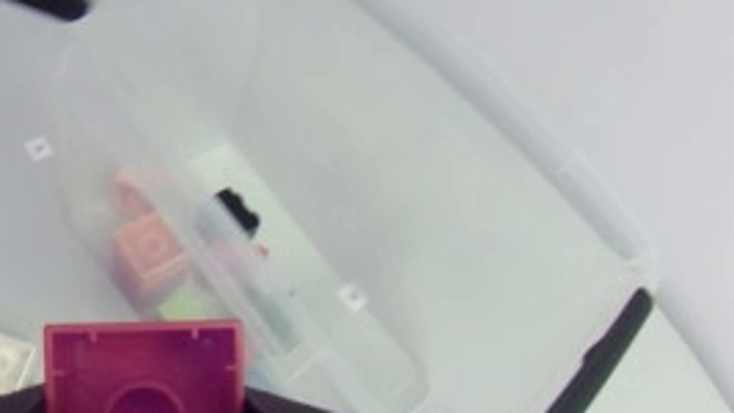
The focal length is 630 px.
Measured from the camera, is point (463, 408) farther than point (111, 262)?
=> yes
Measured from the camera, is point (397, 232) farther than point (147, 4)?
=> yes
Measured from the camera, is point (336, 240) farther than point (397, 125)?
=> yes
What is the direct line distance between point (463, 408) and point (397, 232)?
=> ~118 millimeters
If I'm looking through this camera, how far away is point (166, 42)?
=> ~329 millimeters
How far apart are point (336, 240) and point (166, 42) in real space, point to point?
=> ~166 millimeters
